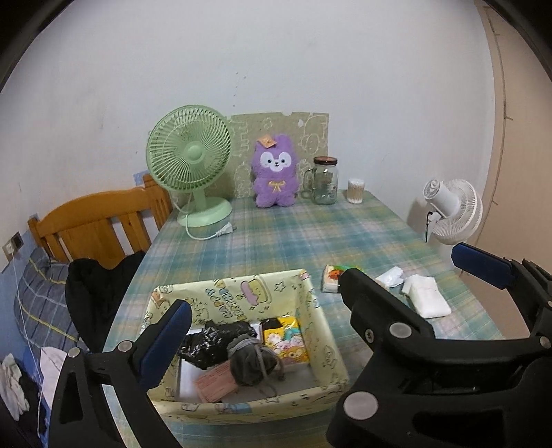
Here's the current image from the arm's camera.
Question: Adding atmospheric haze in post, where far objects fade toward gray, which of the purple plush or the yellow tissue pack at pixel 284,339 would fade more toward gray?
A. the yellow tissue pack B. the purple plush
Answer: B. the purple plush

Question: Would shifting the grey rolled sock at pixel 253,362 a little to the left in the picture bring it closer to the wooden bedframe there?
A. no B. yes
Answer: B. yes

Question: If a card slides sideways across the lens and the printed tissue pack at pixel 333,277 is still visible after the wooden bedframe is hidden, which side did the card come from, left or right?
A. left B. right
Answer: A. left

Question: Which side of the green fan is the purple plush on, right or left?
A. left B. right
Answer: B. right

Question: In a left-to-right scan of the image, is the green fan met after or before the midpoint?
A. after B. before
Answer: B. before

